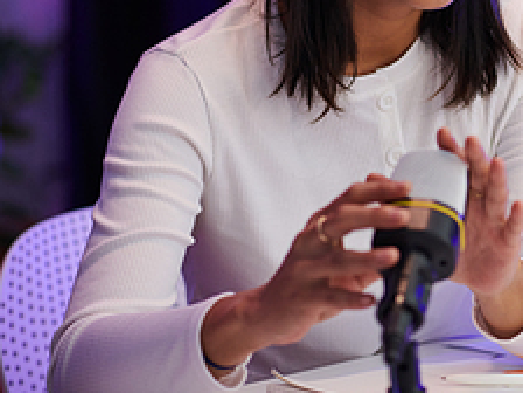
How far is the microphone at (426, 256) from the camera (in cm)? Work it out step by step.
Edges: (440, 149), (387, 361)
Real size across the line of sight: about 15.2 cm
Size in pixels = sqrt((440 - 387)^2 + (361 - 149)^2) = 219 px
Focal length: about 2650 px
Distance = focal length * real size / size in pixels = 2650 * 15.2 / 219 = 183.9 cm
